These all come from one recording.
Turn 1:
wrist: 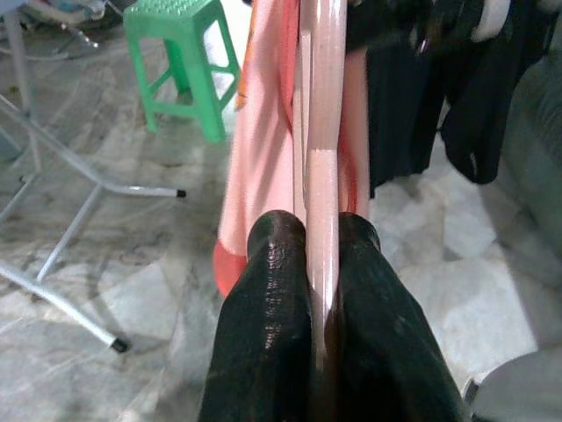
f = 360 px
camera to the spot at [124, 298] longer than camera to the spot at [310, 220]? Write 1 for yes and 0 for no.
1

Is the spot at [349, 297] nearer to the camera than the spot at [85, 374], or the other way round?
the spot at [349, 297]

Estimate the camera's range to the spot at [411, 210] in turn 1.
111.6 cm

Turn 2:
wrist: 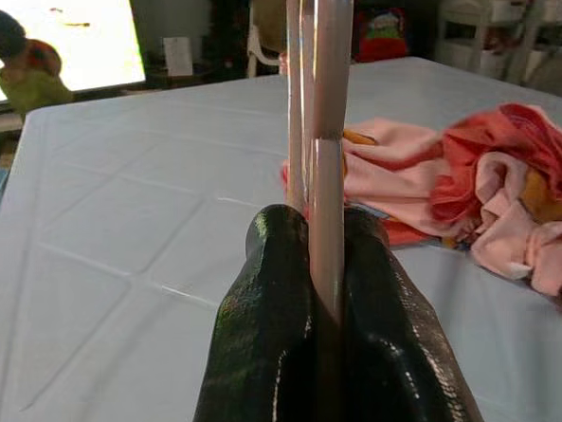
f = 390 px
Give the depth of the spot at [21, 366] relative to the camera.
20.5 cm

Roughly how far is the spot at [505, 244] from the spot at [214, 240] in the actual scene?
19.7 cm

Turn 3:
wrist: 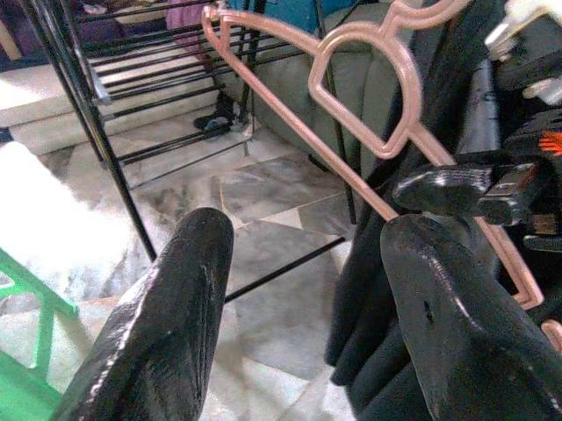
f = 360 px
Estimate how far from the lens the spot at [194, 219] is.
8.9 cm

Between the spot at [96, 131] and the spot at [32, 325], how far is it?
54.7 cm

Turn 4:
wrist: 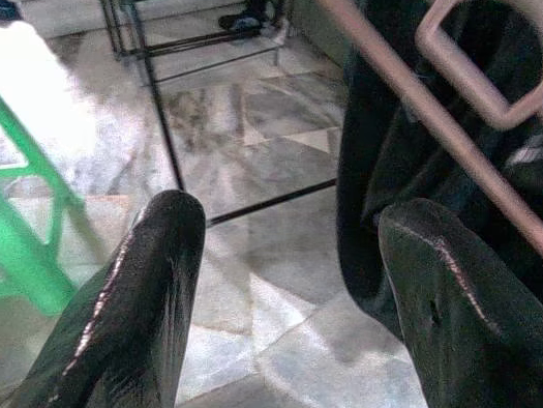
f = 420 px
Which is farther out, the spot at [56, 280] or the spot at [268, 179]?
the spot at [268, 179]

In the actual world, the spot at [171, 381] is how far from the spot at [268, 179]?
102.4 cm

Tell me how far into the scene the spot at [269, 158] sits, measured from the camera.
114.4 cm

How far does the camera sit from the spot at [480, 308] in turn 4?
6.3 cm

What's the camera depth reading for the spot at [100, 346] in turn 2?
21.4 cm

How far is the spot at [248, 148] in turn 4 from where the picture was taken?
116.5 cm

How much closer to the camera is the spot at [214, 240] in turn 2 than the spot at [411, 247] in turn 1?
74.0 cm

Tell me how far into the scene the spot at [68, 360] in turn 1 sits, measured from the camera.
83.8 cm

